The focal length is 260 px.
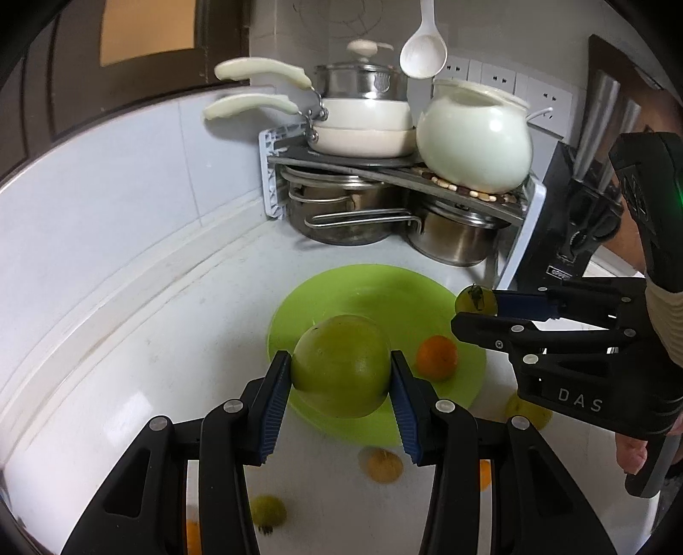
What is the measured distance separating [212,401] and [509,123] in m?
0.413

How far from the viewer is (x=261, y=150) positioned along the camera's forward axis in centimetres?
35.9

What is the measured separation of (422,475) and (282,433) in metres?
0.123

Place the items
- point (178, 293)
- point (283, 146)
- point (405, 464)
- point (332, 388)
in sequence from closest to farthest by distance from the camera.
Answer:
point (332, 388)
point (405, 464)
point (178, 293)
point (283, 146)

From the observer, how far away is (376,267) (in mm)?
332

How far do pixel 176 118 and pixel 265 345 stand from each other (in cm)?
31.3

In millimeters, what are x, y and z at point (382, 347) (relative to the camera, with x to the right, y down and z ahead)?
(19, 24, 108)

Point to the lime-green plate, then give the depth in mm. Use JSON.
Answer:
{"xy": [376, 290], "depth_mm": 317}

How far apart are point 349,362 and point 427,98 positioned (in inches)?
19.41

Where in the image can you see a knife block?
[572,230]

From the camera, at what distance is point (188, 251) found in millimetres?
338

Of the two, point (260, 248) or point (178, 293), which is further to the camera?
point (260, 248)

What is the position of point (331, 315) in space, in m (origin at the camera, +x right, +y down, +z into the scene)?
(-0.008, 0.028, 0.292)

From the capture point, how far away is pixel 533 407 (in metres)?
0.161

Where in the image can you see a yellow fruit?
(527,412)

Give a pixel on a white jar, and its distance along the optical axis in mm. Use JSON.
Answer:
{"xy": [474, 136], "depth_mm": 215}

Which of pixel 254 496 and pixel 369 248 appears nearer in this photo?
pixel 254 496

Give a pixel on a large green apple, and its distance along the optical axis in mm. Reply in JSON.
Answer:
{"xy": [342, 365], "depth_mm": 98}

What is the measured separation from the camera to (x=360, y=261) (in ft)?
1.234

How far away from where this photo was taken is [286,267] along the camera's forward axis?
0.362 m

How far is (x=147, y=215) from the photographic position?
26.9 centimetres

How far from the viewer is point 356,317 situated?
0.119 meters

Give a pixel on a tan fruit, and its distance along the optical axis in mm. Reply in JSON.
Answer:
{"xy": [384, 465], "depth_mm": 157}
